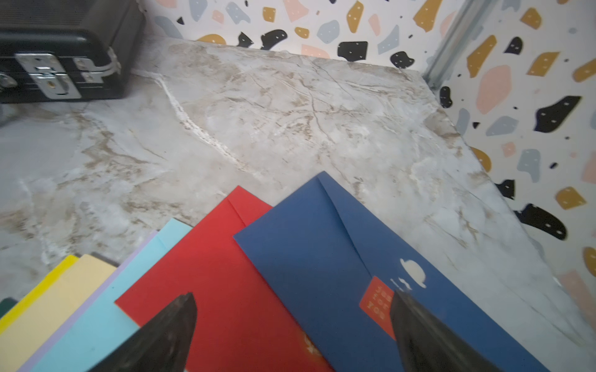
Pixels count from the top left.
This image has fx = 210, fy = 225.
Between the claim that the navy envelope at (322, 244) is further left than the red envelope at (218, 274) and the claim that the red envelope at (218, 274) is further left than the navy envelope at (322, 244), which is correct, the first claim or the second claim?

The second claim

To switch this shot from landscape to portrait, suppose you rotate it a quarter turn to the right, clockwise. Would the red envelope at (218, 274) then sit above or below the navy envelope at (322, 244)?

Above

